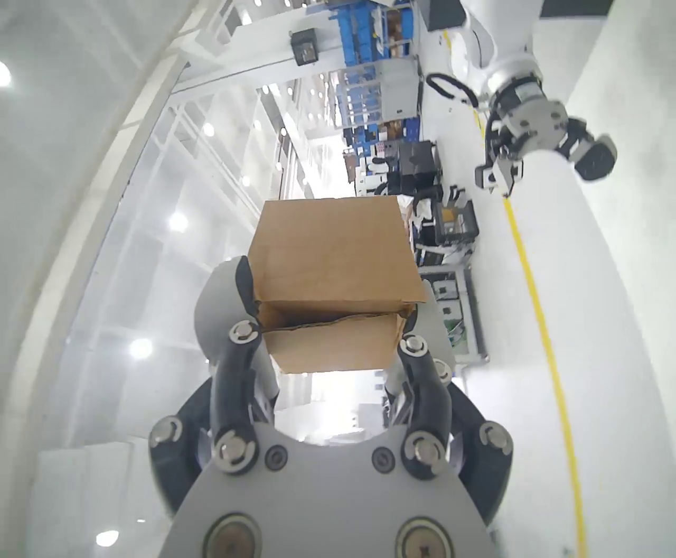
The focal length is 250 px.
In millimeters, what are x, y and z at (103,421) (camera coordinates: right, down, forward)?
(-3974, 2441, 4143)

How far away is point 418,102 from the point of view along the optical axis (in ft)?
18.089

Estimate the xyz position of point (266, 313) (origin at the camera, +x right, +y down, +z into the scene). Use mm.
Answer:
(-28, 13, 110)

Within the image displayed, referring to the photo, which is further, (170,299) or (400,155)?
(170,299)

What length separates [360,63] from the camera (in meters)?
5.747

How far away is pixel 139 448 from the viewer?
171.52 inches

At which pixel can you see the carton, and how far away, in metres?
(330,254), 0.120 metres

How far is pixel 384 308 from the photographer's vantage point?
0.107 m

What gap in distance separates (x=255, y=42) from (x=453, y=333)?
24.387 feet

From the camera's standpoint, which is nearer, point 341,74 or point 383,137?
point 341,74

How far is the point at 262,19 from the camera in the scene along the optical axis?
5360mm

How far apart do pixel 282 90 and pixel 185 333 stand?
22.809ft

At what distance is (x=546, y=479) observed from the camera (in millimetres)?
1699

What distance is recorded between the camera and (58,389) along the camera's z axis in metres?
3.611

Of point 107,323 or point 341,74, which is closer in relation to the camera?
point 107,323

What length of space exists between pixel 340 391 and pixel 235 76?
916.8 cm

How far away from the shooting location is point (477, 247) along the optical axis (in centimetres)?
294.2

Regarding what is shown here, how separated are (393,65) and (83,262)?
273.05 inches
